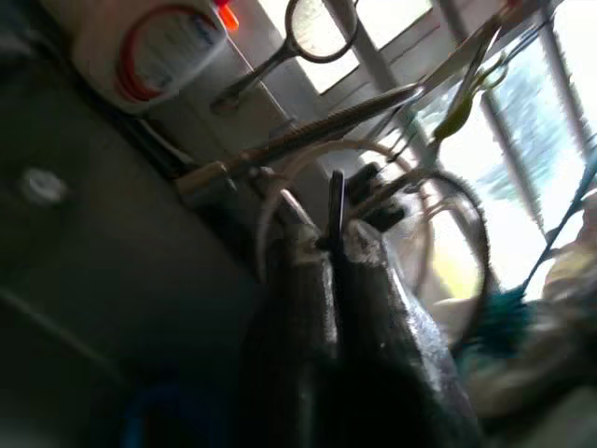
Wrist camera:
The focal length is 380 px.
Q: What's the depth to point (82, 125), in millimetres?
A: 340 millimetres.
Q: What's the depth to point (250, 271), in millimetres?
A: 431 millimetres.
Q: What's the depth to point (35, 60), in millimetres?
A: 314 millimetres.
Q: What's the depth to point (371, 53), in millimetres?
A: 450 millimetres.
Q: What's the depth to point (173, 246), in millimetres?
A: 398 millimetres.
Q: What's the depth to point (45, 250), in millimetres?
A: 358 millimetres.
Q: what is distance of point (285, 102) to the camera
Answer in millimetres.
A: 444 millimetres.
